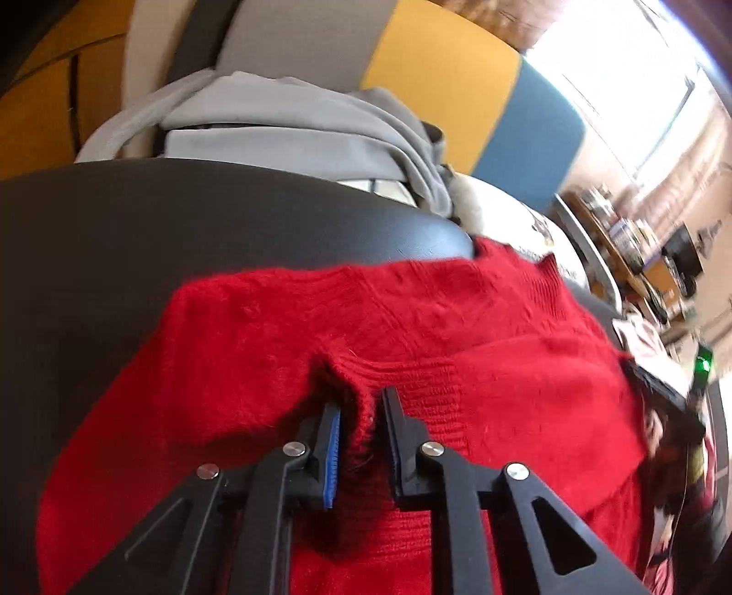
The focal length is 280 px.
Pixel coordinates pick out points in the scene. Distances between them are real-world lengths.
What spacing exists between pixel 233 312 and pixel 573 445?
226 millimetres

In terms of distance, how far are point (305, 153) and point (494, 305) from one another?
36.5 cm

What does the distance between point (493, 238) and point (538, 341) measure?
0.433 meters

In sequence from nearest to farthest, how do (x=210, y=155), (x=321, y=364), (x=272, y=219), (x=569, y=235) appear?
(x=321, y=364) → (x=272, y=219) → (x=210, y=155) → (x=569, y=235)

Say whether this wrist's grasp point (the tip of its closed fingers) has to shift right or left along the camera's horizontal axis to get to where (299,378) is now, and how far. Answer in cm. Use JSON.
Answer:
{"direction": "left", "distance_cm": 2.7}

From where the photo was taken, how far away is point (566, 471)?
126 mm

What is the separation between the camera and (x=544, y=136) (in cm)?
60.5

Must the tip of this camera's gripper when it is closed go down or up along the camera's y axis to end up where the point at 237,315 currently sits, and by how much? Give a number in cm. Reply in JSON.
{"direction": "up", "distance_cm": 3.6}

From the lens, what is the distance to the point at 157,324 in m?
0.126

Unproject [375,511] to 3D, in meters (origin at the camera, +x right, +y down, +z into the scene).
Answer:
(0.006, 0.079, 0.096)

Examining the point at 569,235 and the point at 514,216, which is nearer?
the point at 514,216

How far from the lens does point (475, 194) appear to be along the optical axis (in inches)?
23.59

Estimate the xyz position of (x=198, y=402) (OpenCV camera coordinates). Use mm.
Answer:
(-70, 36, 104)

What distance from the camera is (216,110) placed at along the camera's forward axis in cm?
34.7

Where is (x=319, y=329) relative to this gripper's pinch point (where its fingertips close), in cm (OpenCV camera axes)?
(-2.0, -2.9, 0.9)

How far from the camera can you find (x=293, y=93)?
0.406 meters

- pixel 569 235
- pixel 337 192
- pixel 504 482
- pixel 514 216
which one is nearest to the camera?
pixel 504 482

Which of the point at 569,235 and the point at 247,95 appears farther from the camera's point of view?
the point at 569,235

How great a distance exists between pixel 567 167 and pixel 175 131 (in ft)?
3.644

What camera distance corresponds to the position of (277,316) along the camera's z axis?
0.447ft

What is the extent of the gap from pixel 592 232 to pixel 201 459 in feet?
4.899

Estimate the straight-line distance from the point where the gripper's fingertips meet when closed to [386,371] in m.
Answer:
0.016

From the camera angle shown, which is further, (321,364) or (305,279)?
(305,279)

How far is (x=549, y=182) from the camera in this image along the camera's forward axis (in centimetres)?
72.5

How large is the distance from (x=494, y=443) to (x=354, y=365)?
8.6 cm

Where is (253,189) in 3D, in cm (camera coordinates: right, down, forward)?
(-9.0, -10.9, 20.8)

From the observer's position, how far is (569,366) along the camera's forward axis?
0.575 ft
